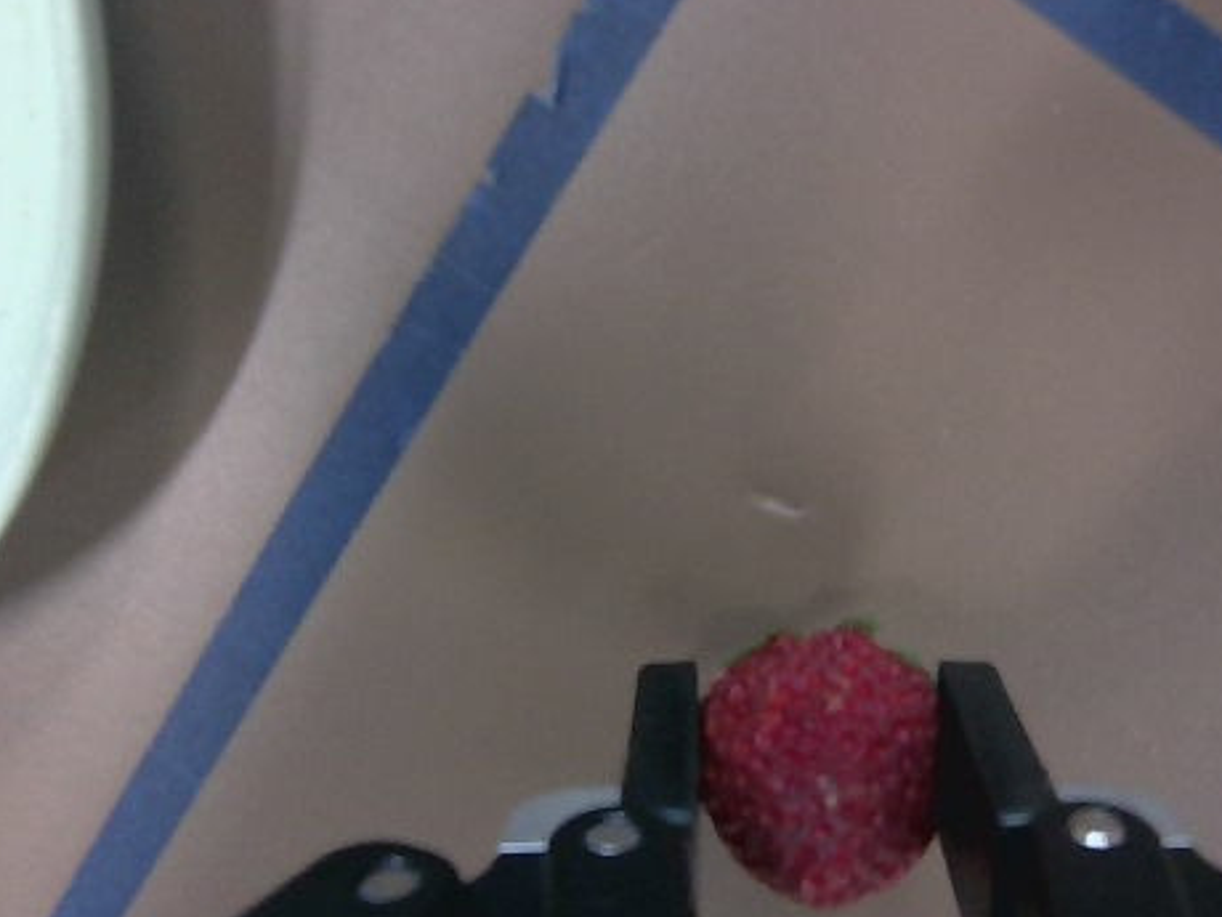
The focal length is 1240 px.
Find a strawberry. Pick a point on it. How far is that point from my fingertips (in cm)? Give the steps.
Where the fingertips would meet: at (820, 751), depth ~ 15.9 cm
Strawberry: at (819, 721), depth ~ 14.0 cm
Forward = object depth - fingertip depth = 14.0 - 15.9 = -1.9 cm
Right of the fingertips ~ -0.1 cm
Down from the fingertips ~ -0.8 cm
Distance = sqrt(forward**2 + right**2 + down**2) = sqrt((-1.9)**2 + (-0.1)**2 + (-0.8)**2) = 2.1 cm
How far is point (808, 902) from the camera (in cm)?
14.1
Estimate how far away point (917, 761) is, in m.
0.142
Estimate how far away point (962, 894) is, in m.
0.138
